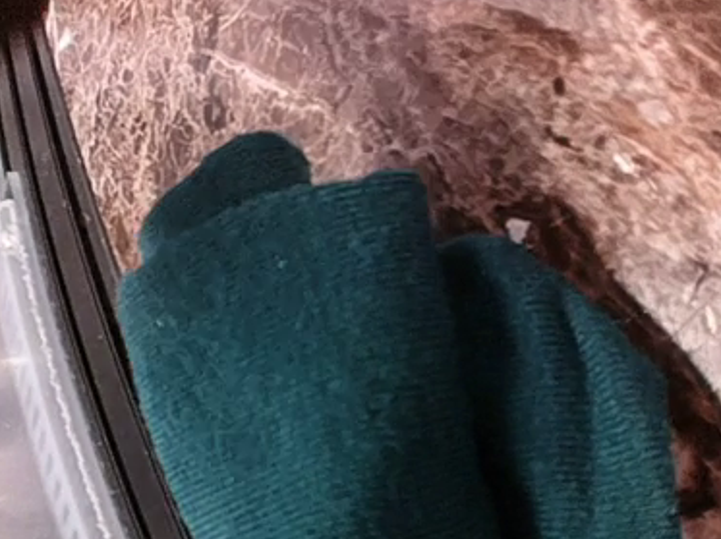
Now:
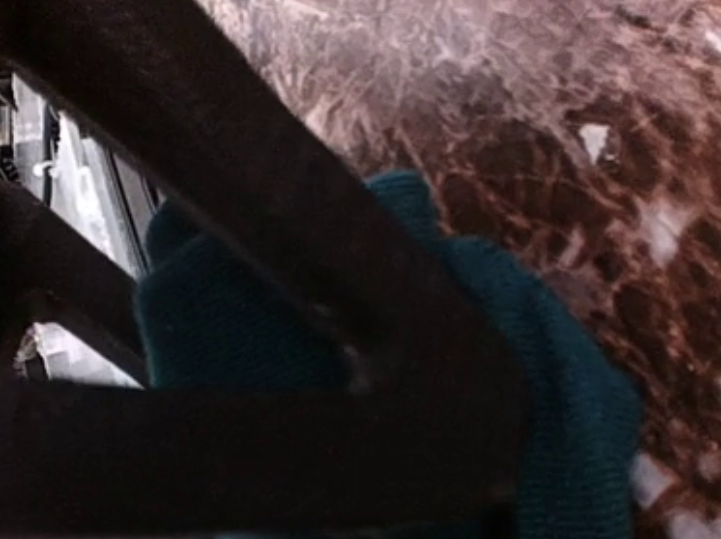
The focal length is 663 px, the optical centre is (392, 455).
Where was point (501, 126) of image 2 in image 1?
[439, 212]
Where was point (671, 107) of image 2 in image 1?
[581, 211]
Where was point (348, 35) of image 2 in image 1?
[305, 115]
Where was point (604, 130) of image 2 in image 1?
[526, 224]
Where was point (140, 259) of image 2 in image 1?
[61, 296]
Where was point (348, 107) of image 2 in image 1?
hidden
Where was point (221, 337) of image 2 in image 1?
moved
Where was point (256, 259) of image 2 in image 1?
moved
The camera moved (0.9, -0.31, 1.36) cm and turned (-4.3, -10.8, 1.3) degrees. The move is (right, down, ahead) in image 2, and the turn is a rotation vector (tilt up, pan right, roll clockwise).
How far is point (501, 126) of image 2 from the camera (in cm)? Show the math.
In image 1: (439, 212)
Lens distortion: too large to triangulate
Depth ≈ 6.5 cm
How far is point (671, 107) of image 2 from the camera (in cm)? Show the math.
In image 1: (581, 211)
Lens distortion: too large to triangulate
Depth ≈ 4.8 cm
